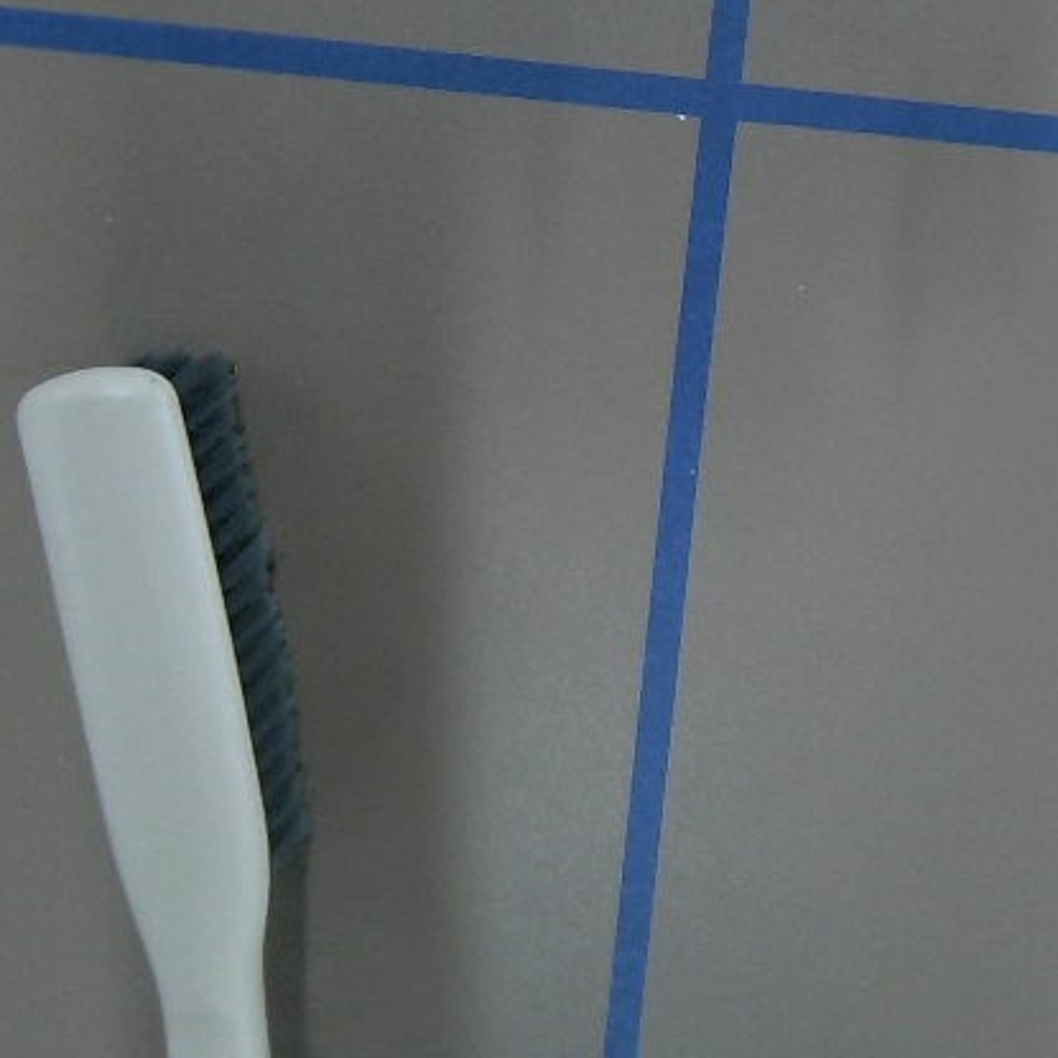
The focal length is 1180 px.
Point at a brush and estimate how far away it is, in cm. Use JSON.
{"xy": [136, 457], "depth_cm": 27.9}
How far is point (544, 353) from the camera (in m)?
0.33
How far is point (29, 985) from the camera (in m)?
0.34
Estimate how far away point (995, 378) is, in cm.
33.1
